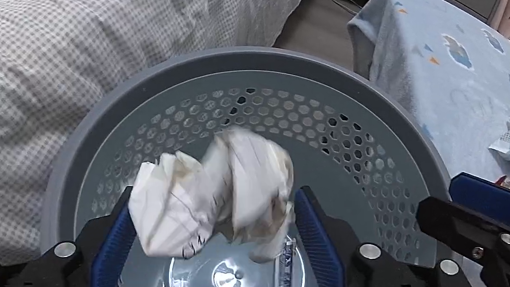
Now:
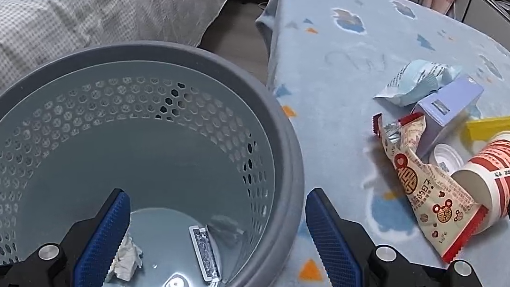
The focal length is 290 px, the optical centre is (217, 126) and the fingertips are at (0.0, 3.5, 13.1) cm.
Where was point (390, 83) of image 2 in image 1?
[503, 137]
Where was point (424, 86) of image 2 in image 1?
out of view
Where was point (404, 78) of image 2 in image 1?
out of view
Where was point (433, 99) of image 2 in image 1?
out of view
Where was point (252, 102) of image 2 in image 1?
[412, 145]
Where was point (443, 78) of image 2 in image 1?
out of view
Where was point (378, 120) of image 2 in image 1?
[503, 182]
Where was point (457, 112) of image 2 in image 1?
out of view
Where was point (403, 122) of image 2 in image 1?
out of view
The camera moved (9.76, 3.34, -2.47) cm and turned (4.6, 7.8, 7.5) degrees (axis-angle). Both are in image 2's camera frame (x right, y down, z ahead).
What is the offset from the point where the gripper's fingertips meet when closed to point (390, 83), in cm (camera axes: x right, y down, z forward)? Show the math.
Match in image 1: (503, 137)
Lens distortion: too large to triangulate
Estimated depth ≈ 25.3 cm
Right of the camera ≈ 17.6 cm
Down from the camera ≈ -4.3 cm
Offset = (right, down, depth) − fingertips = (17.6, -4.3, 25.3) − (0.0, 3.5, 13.1) = (17.6, -7.8, 12.2) cm
Between the fingers? no
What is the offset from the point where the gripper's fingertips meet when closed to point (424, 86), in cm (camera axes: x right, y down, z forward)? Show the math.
Match in image 1: out of view, so can't triangulate
Estimated depth ≈ 20.9 cm
Right of the camera ≈ 18.6 cm
Down from the camera ≈ -3.6 cm
Offset = (right, down, depth) − fingertips = (18.6, -3.6, 20.9) − (0.0, 3.5, 13.1) = (18.6, -7.1, 7.8) cm
Between the fingers? no
